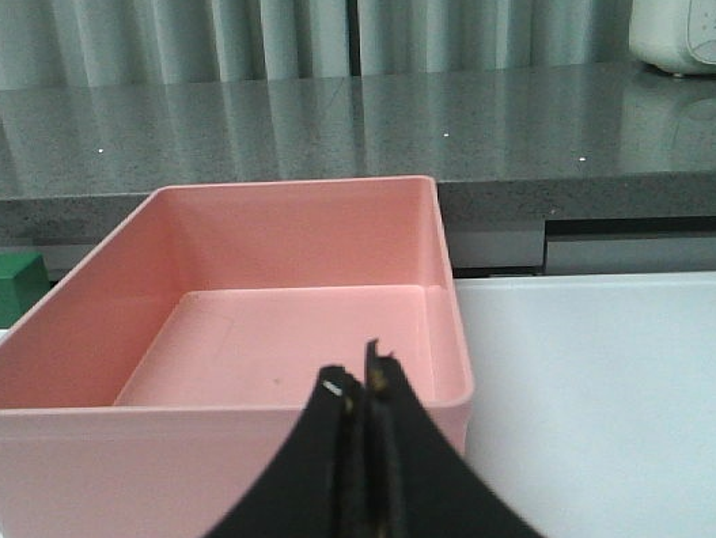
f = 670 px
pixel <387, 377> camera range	11 centimetres.
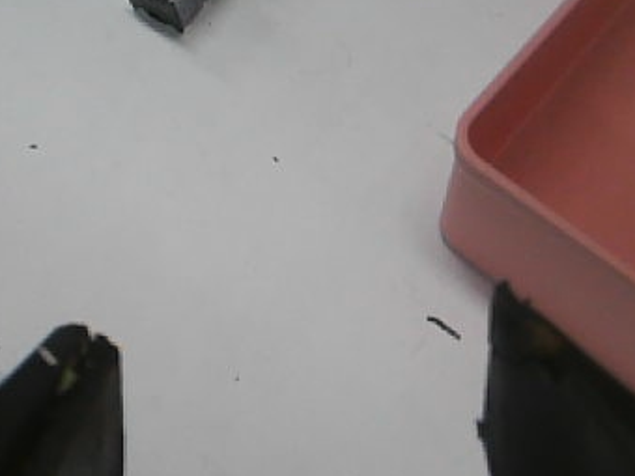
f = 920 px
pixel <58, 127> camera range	40 centimetres.
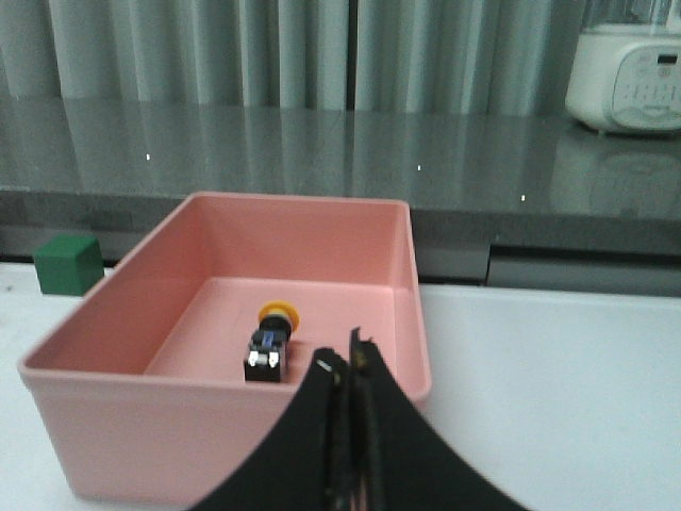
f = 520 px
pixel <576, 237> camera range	58 centimetres.
